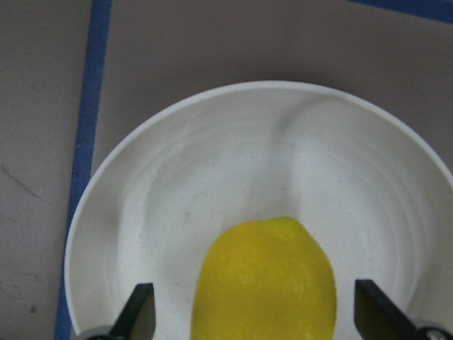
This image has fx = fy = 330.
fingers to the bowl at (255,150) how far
2.7 in
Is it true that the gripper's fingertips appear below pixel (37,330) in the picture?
no
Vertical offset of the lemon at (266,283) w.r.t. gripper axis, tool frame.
up: 0.7 in
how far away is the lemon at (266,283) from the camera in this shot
5.0 in
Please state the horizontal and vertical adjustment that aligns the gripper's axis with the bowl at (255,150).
right: 0.1 in, then up: 2.6 in
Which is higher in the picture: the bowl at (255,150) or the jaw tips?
the bowl at (255,150)
